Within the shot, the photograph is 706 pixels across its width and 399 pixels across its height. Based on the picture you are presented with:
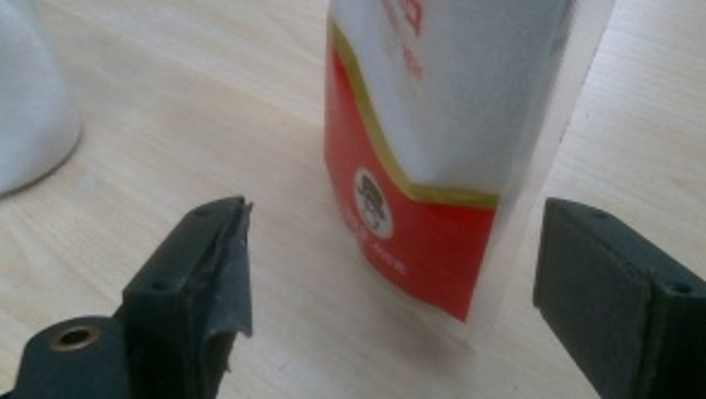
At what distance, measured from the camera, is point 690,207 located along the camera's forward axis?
0.707 feet

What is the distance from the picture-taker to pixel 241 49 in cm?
28.7

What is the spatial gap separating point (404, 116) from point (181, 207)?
111 mm

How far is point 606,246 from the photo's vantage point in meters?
0.080

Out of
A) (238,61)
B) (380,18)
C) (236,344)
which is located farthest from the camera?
(238,61)

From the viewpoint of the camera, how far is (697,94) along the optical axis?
273 millimetres

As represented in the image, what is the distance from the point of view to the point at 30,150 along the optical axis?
0.199 metres

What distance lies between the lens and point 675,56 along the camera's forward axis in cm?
29.9

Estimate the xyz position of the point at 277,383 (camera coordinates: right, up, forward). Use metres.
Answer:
(-0.023, -0.055, 0.157)

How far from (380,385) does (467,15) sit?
0.110m

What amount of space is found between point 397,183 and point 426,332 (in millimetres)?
59

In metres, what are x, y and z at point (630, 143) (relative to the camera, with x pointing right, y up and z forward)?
(0.129, 0.026, 0.243)

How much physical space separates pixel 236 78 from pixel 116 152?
0.073 m

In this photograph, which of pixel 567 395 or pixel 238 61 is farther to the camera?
pixel 238 61

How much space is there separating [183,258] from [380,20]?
8.8 centimetres

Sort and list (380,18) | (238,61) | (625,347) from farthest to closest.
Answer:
(238,61)
(380,18)
(625,347)

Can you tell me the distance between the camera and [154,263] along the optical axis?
0.075m

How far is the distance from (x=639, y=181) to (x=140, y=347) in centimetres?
22.1

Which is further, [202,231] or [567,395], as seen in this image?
[567,395]

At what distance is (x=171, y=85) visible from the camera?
26.2cm

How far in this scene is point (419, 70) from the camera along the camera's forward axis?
0.118 m

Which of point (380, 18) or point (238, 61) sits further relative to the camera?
point (238, 61)

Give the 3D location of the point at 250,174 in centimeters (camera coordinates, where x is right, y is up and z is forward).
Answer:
(-4.3, 1.1, 21.9)
